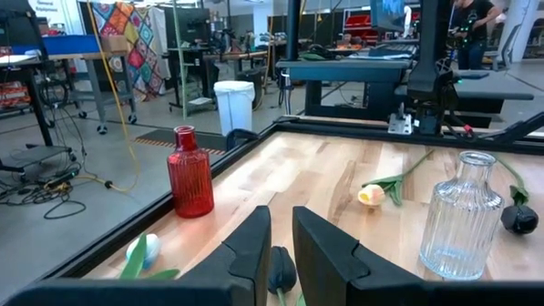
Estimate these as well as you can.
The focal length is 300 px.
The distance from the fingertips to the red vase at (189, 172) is 0.311 metres.
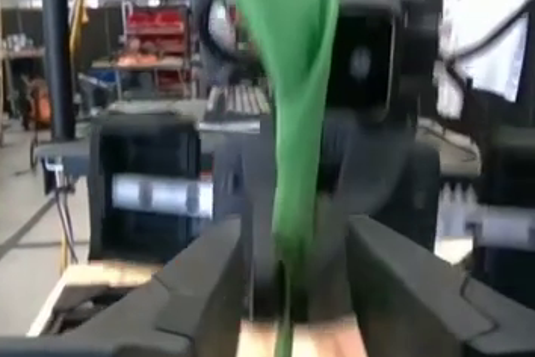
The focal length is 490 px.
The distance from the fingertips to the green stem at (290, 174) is 0.014 metres.
